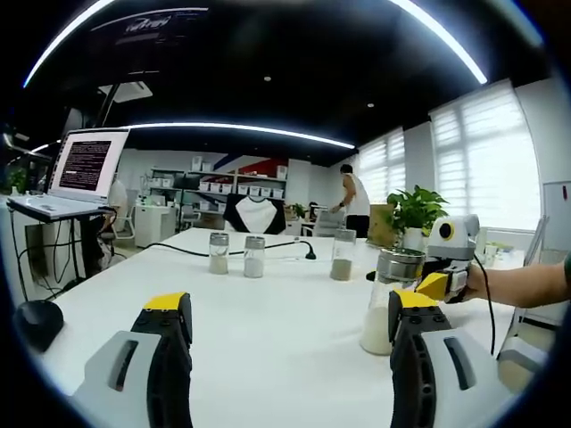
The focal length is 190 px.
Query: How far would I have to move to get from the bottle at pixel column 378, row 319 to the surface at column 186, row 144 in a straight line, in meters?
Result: 5.668 meters.
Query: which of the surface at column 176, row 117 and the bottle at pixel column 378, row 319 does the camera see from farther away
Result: The surface at column 176, row 117.
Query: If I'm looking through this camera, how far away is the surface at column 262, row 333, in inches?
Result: 7.7 inches.
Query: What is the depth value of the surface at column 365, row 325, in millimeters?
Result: 169 millimeters.
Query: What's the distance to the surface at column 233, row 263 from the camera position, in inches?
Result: 18.9 inches.
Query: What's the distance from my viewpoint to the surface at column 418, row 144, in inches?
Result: 93.1 inches.
